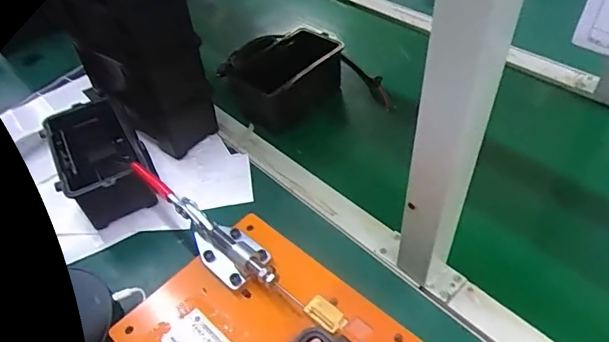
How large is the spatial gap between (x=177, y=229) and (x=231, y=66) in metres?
0.29

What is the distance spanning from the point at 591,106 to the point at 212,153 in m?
0.62

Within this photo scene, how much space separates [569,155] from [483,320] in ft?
1.65

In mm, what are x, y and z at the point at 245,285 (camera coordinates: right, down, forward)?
(-55, 108, 437)

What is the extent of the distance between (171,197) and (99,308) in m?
0.15

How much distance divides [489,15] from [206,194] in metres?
0.43

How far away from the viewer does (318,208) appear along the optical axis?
0.59 meters

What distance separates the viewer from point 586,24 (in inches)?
11.11

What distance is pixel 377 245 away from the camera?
54.9cm

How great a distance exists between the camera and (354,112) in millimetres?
802

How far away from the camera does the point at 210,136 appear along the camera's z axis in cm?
69.3

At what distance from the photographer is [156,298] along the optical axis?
43.8 centimetres

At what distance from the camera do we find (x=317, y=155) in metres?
0.78

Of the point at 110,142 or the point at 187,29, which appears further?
the point at 110,142

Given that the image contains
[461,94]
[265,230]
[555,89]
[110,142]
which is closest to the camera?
[461,94]

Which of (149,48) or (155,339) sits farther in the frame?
(149,48)

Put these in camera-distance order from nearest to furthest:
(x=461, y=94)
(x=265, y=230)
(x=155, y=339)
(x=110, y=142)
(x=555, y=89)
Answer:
(x=461, y=94) → (x=155, y=339) → (x=265, y=230) → (x=110, y=142) → (x=555, y=89)

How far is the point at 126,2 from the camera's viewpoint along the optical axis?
50.1 centimetres

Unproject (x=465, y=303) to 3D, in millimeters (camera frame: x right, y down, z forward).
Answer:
(173, 142, 497)

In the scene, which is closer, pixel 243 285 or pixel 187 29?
pixel 243 285

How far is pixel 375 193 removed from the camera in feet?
2.81

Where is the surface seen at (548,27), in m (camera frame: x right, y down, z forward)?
(0.370, -0.218, 0.705)

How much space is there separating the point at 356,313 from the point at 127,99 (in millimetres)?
424
